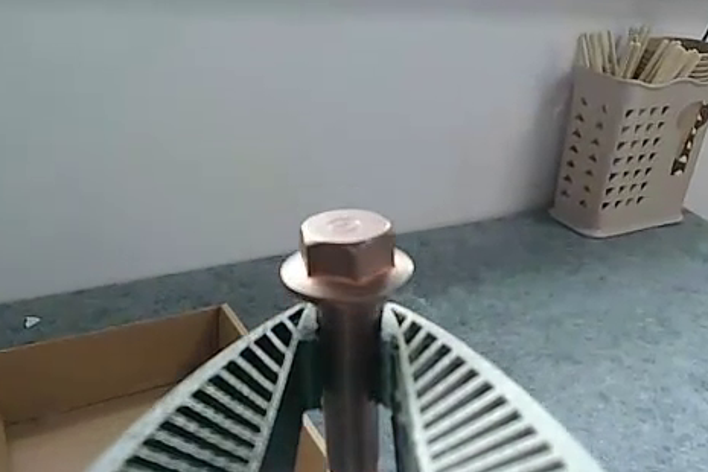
[request] Ignore everything else; how wide is the perforated beige basket? Round it. Say it as you would aloud.
[reply] Fourteen centimetres
[request] Now find how far the perforated beige basket near [634, 140] is from the copper bolt near [349, 265]. Round it. Say it as you would aloud.
[reply] Sixty-one centimetres
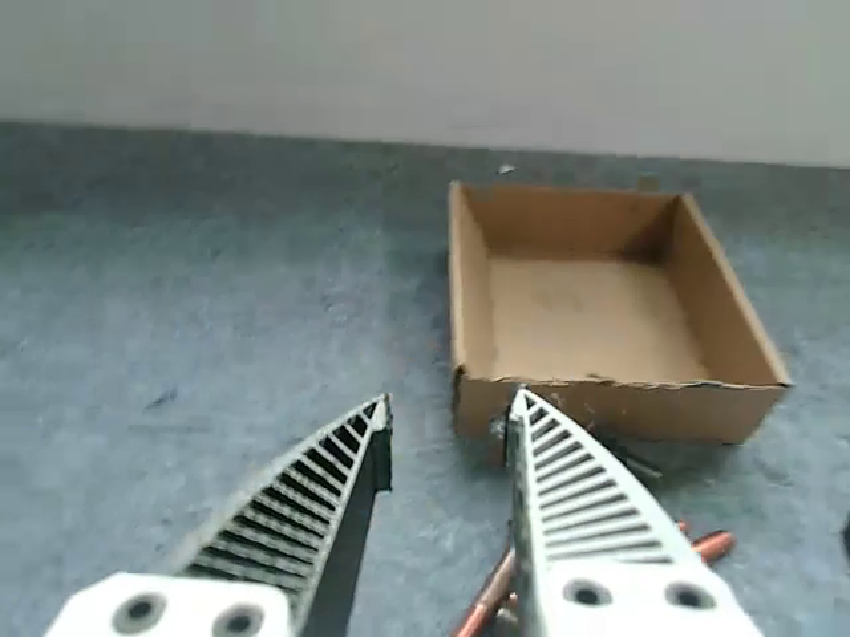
[request] Ignore everything else; how wide is the cardboard box? Round it. Say it as you would aloud.
[reply] Fifteen centimetres
[request] Now find how far the copper bolt near [719, 543] is from the cardboard box near [600, 299]. Round it. Say it as you would aloud.
[reply] Sixteen centimetres
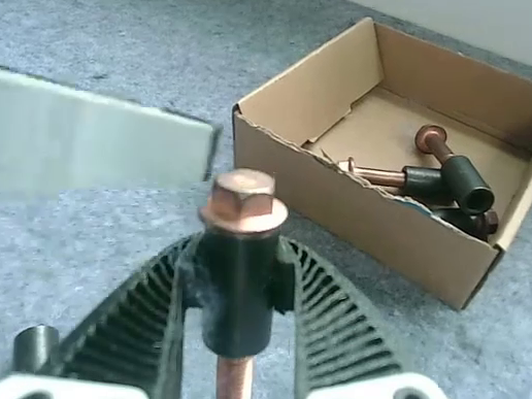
[request] Ignore everything else; how wide is the box near [358, 97]? Round it. Say it as you would aloud.
[reply] Fifteen centimetres
